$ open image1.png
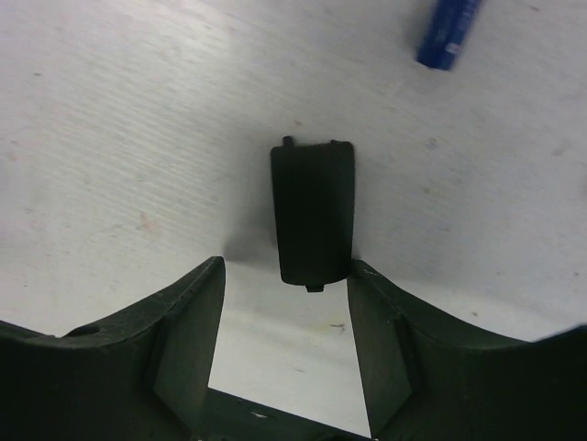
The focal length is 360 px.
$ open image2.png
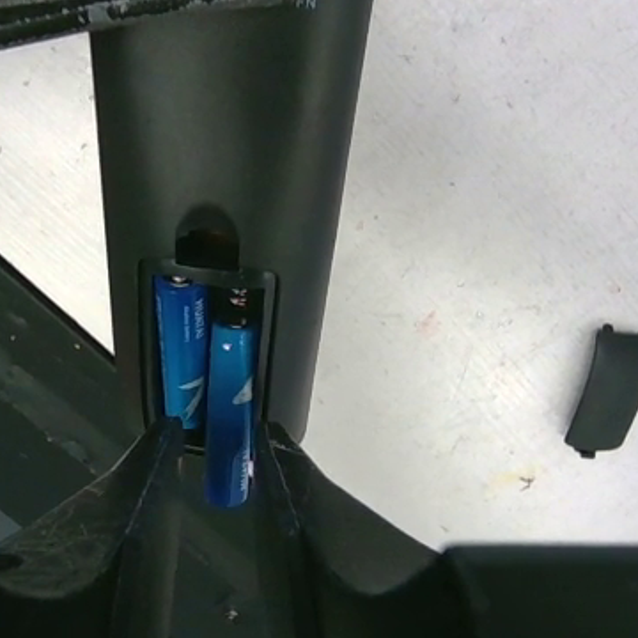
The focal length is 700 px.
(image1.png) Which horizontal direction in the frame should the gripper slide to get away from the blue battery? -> left
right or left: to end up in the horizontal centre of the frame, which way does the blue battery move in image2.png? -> right
